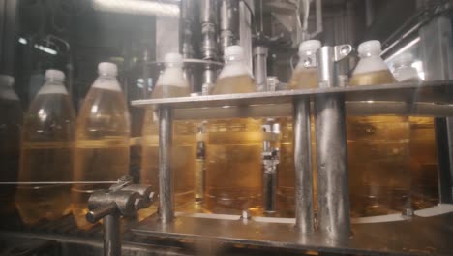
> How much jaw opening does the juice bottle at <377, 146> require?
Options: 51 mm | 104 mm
104 mm
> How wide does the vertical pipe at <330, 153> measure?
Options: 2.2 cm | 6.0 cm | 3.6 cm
3.6 cm
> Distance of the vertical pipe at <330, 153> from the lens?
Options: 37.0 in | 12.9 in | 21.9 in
12.9 in
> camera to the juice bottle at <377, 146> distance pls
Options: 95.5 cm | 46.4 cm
46.4 cm
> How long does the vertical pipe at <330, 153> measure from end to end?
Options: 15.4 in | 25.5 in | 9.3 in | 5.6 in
9.3 in
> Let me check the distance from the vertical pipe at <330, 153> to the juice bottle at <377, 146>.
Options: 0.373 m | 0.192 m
0.192 m
